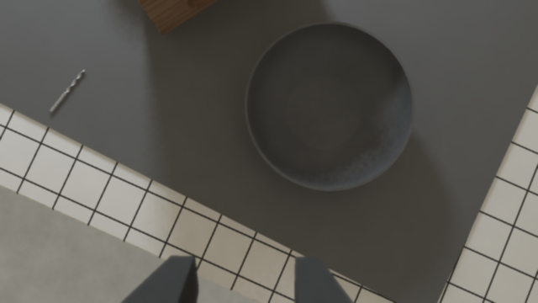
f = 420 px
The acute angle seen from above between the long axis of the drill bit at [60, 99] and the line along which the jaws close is 53°.
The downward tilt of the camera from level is 86°.
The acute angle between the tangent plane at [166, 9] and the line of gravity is 0°.
